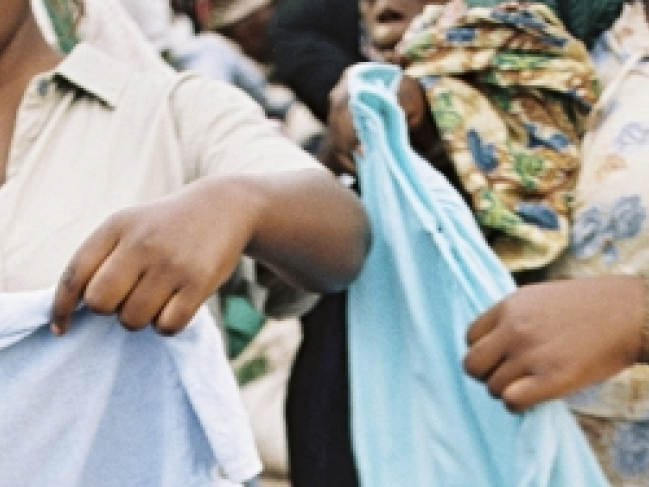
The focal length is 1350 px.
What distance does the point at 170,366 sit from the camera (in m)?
1.40

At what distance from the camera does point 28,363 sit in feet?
4.54

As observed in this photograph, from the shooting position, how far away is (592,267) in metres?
1.61

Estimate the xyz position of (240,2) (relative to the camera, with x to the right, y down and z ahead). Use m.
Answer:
(-0.24, -0.70, 3.93)

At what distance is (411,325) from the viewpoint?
1.60 m

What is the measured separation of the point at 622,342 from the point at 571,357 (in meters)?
0.05

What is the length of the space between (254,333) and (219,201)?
31.8 inches

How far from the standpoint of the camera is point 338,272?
150 centimetres

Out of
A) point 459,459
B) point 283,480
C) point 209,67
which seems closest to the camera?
point 459,459

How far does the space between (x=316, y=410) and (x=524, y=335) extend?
0.78 metres

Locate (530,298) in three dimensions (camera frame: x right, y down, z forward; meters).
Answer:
(0.20, 0.05, 1.35)

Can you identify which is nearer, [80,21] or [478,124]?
[478,124]

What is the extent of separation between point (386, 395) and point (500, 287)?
246 millimetres

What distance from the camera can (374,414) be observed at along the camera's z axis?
5.34ft

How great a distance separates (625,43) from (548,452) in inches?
22.3

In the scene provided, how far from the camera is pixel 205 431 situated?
1.37m

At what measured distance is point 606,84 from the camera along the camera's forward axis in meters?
1.67

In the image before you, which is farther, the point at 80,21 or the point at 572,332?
the point at 80,21

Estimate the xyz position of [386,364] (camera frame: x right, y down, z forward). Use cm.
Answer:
(7, 15, 163)

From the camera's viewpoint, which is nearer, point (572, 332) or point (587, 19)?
point (572, 332)

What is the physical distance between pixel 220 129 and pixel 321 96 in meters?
1.28

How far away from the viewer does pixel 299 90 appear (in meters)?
2.92

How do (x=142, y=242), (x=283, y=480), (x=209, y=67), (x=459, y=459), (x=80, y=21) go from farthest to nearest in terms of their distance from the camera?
1. (x=283, y=480)
2. (x=209, y=67)
3. (x=80, y=21)
4. (x=459, y=459)
5. (x=142, y=242)
